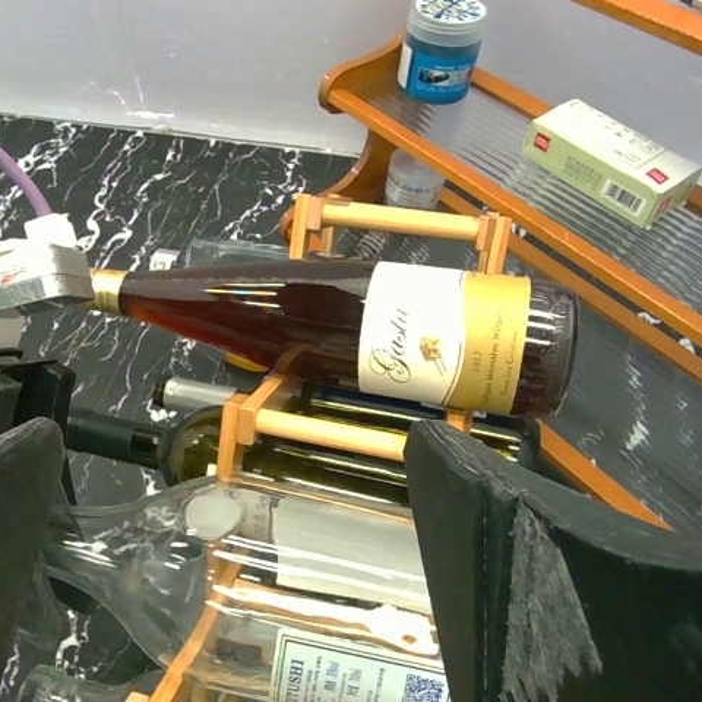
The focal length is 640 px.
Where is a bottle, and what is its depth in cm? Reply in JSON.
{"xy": [445, 337], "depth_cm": 31.8}
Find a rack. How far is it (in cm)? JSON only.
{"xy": [633, 271], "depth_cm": 42.3}
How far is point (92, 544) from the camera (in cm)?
28.9
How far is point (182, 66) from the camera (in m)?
0.773
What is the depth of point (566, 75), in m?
0.639
